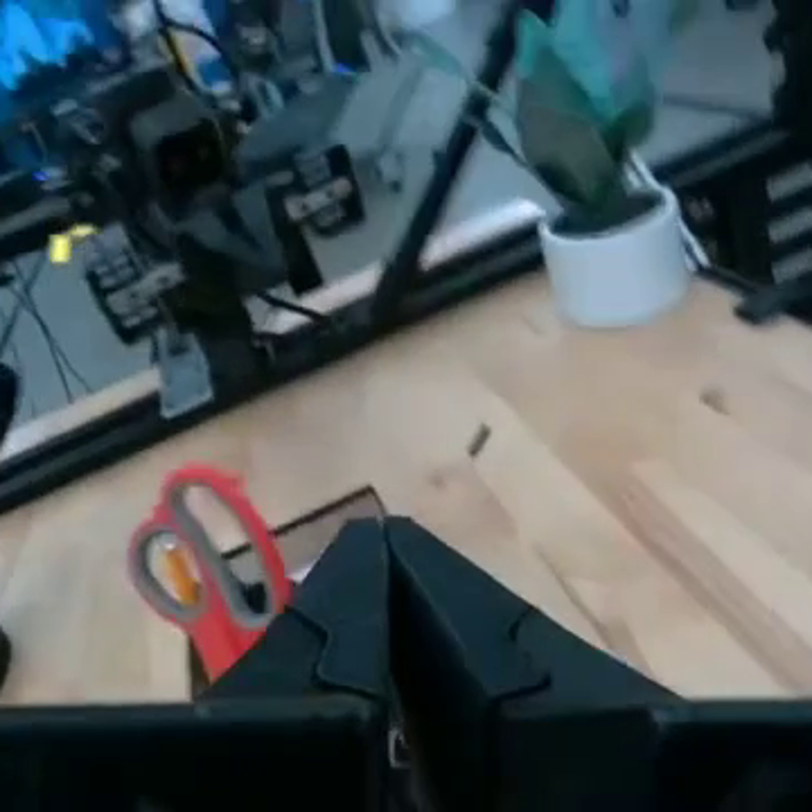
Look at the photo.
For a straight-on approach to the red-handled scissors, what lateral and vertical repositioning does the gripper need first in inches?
1.7in to the left, 4.3in down
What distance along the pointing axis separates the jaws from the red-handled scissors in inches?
Around 5.3in
